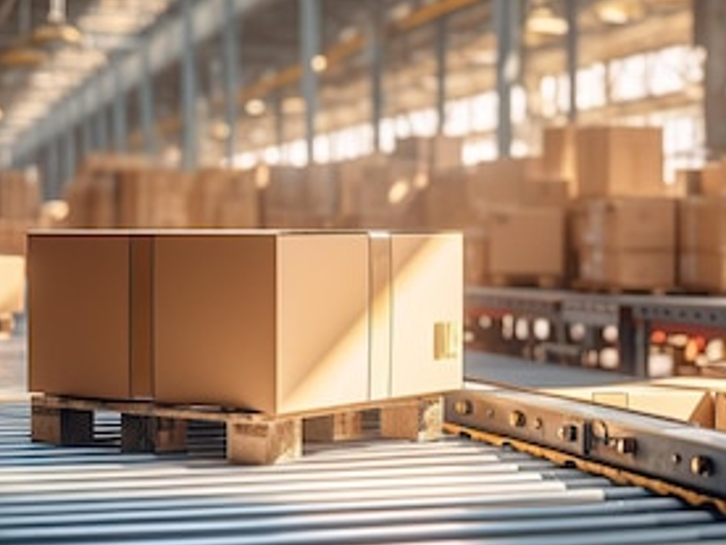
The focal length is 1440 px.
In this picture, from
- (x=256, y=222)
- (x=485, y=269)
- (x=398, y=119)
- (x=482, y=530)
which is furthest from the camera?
(x=398, y=119)

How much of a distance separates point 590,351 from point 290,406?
558 centimetres

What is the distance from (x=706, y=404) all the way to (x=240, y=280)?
1708mm

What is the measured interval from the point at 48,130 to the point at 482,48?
21349 millimetres

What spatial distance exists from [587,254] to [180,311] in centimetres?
574

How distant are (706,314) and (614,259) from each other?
1.11 meters

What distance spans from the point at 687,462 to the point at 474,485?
43 cm

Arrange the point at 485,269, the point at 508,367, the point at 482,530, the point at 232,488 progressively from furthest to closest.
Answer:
the point at 485,269
the point at 508,367
the point at 232,488
the point at 482,530

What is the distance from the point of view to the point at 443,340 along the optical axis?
354cm

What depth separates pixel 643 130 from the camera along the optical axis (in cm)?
893

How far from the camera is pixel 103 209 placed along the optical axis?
51.1 feet

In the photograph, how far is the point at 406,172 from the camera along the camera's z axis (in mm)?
12802

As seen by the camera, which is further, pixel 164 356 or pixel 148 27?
pixel 148 27

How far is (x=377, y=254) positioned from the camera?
3.38 meters

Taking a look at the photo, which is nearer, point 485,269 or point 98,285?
point 98,285

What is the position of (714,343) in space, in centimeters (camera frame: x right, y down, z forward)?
(200, 41, 809)

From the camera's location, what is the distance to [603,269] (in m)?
8.44

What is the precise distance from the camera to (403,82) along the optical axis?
30.1 m

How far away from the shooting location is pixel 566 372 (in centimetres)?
796

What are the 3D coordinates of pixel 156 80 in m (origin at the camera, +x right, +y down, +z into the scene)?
(-4.63, -4.33, 32.86)

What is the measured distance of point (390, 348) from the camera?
340cm

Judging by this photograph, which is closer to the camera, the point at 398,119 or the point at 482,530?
the point at 482,530

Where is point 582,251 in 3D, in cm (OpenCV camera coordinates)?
(137, -13, 888)
